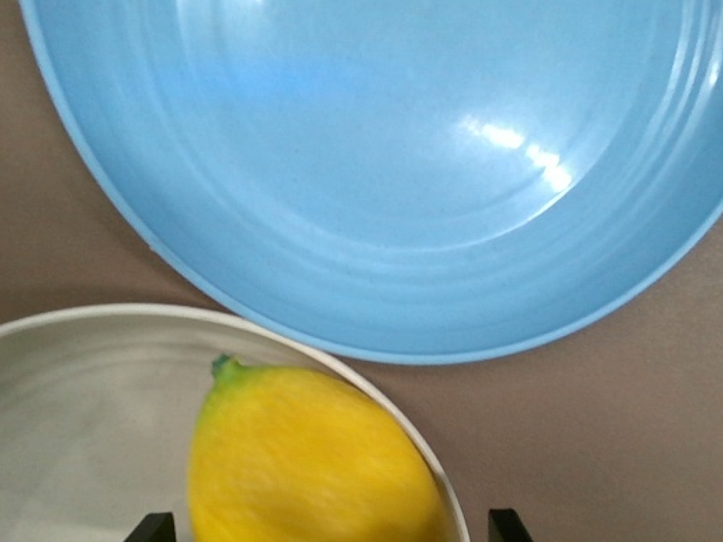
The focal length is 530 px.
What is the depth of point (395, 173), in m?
0.159
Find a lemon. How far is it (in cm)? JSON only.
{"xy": [317, 504], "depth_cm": 12.8}
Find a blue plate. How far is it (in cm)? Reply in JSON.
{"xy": [430, 177], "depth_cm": 16.0}
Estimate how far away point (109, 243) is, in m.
0.158
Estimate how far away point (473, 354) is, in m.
0.148
